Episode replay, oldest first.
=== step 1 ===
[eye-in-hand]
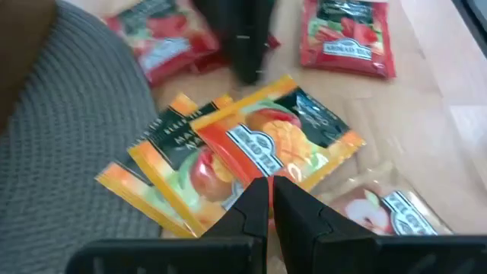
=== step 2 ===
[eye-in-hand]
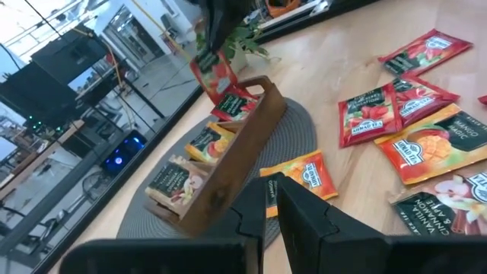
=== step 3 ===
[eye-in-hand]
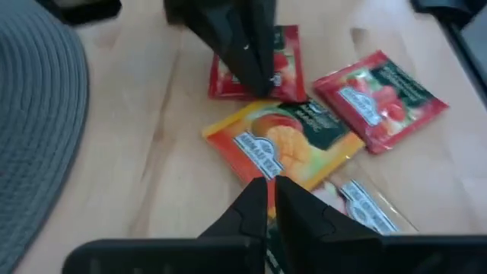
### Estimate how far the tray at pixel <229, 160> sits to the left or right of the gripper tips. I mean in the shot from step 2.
Measured sideways from the fingers, the position of the tray at pixel <229, 160> is 3.1 centimeters to the left.

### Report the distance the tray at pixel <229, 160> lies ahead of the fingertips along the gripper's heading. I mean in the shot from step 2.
Projected onto the approach axis, the distance from the fingertips to the tray at pixel <229, 160> comes to 18.7 centimeters.

